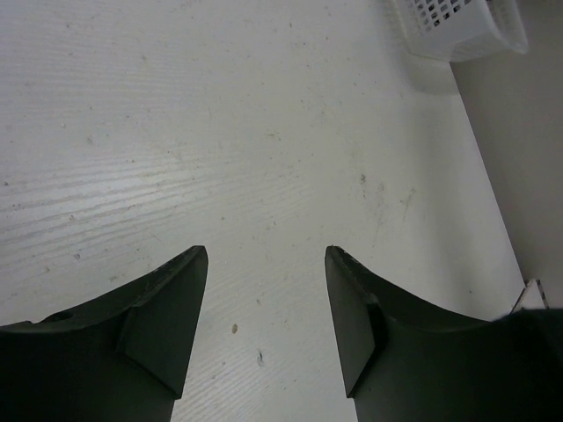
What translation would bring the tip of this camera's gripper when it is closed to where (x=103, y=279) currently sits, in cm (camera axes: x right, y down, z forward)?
(-8.1, 1.5, 2.0)

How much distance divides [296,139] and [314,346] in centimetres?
16.4

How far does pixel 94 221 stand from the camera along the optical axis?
0.566ft

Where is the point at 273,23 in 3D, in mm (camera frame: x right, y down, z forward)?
(-2, -169, 299)

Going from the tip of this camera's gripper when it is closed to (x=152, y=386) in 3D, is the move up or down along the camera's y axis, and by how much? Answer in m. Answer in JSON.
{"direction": "down", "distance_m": 0.028}

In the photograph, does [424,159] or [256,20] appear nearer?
[256,20]

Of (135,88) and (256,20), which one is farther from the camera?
(256,20)

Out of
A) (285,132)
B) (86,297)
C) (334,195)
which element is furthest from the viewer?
(334,195)

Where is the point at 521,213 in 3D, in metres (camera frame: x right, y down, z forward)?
(0.449, -0.005, 0.618)

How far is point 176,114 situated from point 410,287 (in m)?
0.283

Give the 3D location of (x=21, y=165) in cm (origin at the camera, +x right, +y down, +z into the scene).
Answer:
(-11.7, -2.3, 15.7)

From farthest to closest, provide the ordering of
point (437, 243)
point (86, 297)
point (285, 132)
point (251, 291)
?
point (437, 243)
point (285, 132)
point (251, 291)
point (86, 297)

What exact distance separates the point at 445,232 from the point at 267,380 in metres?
0.325

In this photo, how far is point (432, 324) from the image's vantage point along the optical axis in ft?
0.208

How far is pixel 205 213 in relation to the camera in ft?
0.708

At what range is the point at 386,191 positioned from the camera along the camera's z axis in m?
0.363

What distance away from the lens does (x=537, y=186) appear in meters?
0.592

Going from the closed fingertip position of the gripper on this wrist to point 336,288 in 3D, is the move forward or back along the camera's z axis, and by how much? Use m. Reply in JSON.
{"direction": "back", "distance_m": 0.028}

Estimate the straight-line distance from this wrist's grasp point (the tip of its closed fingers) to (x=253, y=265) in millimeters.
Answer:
84

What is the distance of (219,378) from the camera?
199 mm

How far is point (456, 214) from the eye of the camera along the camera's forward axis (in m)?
0.473

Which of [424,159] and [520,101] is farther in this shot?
[520,101]

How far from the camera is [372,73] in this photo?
398 mm

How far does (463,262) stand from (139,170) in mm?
429

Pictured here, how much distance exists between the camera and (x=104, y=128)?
18.5 centimetres

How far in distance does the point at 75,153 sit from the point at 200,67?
0.108 m
